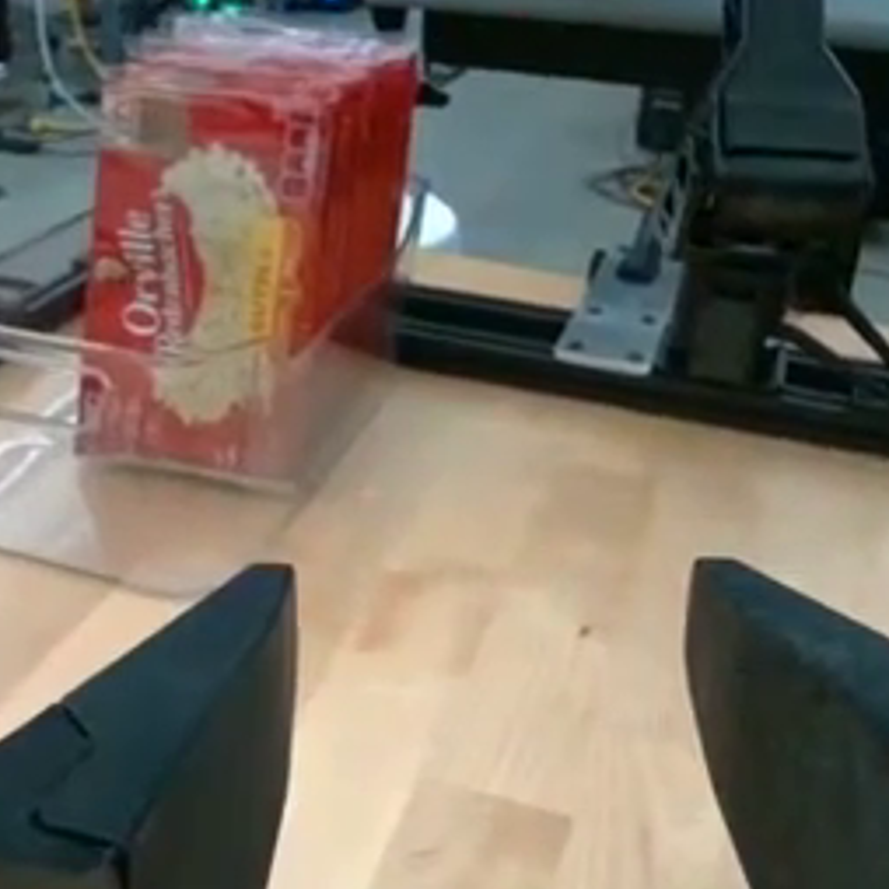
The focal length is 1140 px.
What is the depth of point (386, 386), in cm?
58.8
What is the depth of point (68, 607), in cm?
42.3
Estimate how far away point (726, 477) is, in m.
0.526
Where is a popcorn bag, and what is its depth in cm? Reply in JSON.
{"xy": [253, 166], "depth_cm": 45.8}
